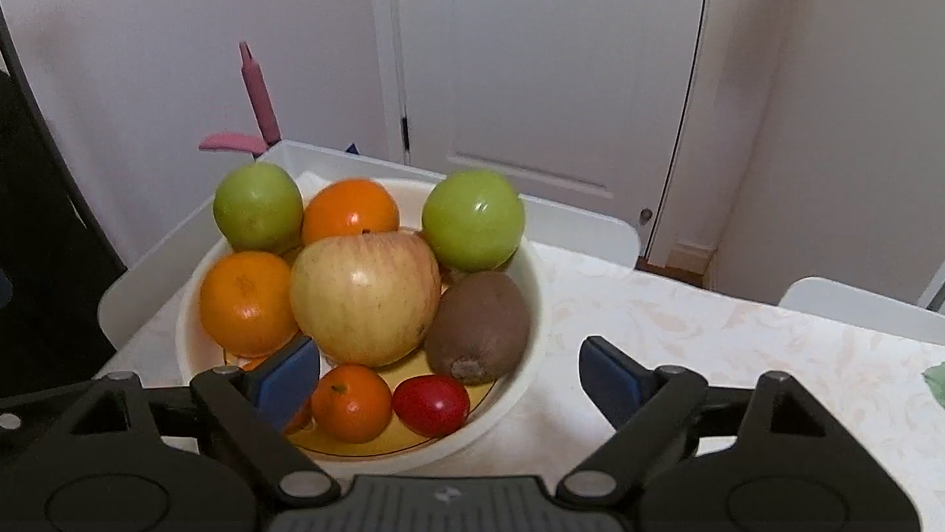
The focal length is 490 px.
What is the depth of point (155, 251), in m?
0.268
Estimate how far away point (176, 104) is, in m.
0.735
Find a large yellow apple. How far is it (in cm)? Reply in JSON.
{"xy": [365, 297], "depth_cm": 20.1}
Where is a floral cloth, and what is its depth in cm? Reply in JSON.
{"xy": [700, 330], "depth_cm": 25.7}
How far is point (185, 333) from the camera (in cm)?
22.4
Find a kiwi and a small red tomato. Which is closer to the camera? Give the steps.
Kiwi: at (479, 327), depth ~ 22.1 cm
Small red tomato: at (432, 405), depth ~ 20.0 cm
Comparison: 20.0 < 22.1
Answer: small red tomato
